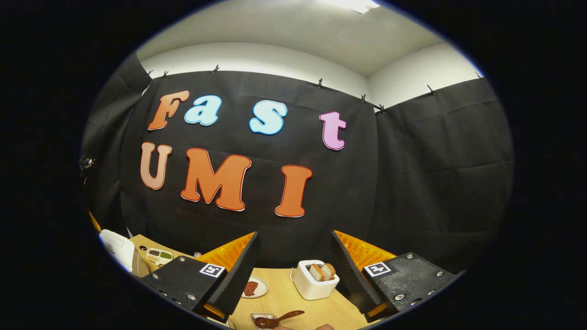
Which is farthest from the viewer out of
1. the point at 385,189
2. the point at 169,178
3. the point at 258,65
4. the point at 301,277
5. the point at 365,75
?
the point at 365,75

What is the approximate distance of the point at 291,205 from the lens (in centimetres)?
77.2

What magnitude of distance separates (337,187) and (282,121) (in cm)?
55.3

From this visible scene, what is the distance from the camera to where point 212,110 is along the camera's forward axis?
702mm

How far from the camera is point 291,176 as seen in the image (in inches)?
31.16

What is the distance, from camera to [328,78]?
1.96m

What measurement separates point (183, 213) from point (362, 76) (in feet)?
11.84

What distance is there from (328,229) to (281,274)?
41.8cm

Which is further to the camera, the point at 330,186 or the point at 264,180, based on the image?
the point at 330,186

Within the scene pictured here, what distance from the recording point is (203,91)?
2.293 ft

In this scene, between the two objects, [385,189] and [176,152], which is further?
[385,189]

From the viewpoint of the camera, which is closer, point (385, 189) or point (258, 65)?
point (385, 189)

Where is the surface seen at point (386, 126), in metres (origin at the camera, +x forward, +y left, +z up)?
(0.974, -0.754, 0.388)

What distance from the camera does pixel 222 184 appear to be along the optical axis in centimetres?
67.3

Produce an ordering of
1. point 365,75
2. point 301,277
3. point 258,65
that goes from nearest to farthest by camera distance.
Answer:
point 301,277, point 258,65, point 365,75

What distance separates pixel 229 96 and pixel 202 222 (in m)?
0.84

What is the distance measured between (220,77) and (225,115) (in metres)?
0.40

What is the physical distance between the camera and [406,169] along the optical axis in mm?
734

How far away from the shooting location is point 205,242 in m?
0.61

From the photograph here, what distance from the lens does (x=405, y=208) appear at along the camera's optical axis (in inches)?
25.51

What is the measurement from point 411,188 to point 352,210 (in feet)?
1.36

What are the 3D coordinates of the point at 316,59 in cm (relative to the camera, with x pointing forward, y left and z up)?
(197.1, -41.5, 228.5)

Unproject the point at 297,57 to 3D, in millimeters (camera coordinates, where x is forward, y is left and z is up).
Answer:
(1851, -72, 2185)
